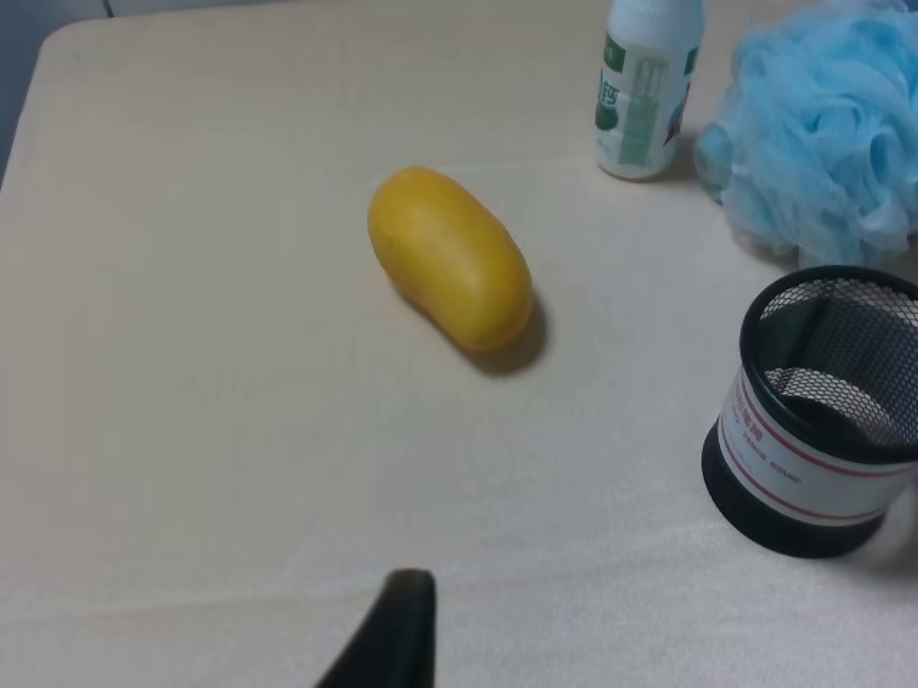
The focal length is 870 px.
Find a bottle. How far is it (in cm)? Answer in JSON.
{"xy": [654, 35], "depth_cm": 44.1}
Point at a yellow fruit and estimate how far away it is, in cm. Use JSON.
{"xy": [448, 254], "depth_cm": 41.4}
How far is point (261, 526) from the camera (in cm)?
39.1
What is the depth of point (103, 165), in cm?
52.8
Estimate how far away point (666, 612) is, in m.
0.364
